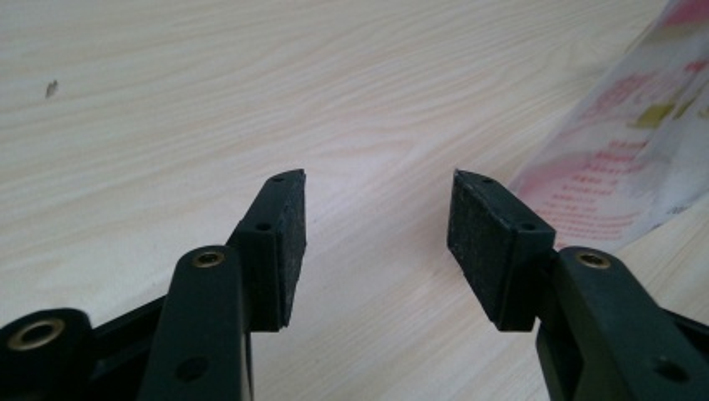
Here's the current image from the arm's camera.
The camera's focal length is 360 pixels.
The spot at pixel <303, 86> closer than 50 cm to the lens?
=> yep
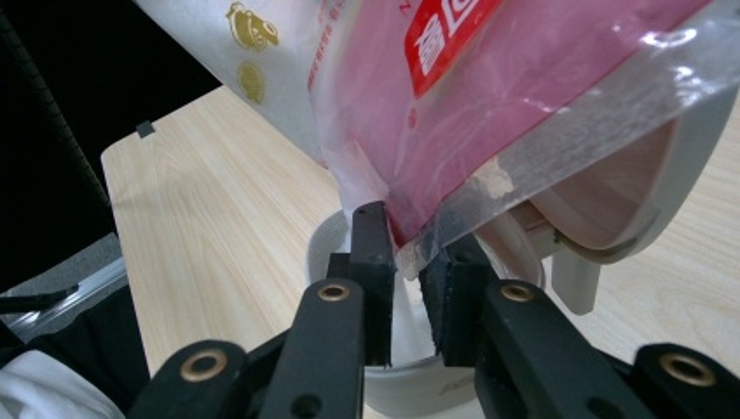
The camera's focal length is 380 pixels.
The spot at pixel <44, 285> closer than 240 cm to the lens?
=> yep
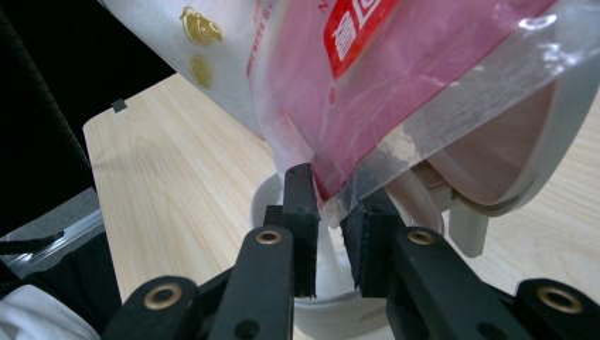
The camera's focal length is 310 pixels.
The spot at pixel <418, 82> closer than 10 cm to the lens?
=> yep
